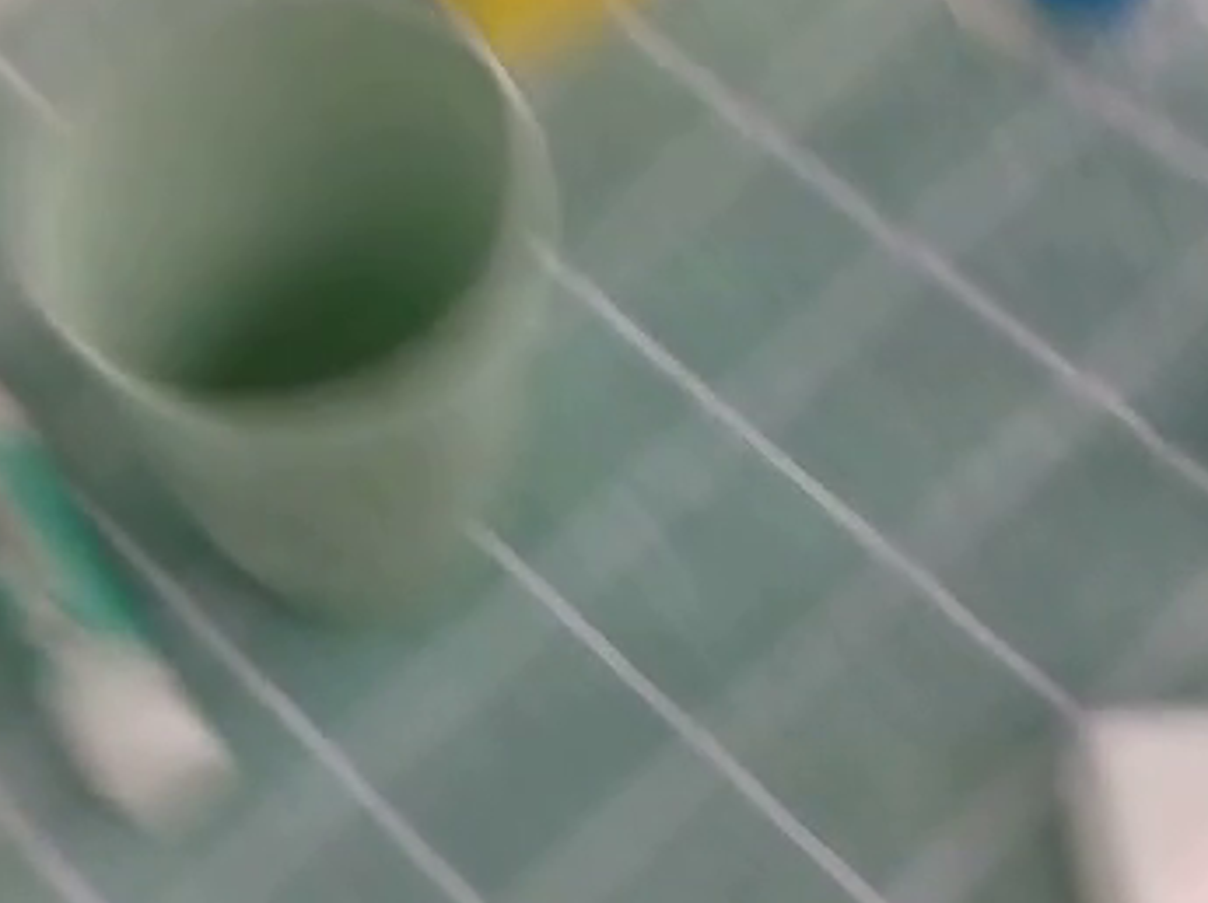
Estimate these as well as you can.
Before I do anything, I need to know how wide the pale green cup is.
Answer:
7.7 cm
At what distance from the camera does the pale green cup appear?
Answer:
36.7 cm
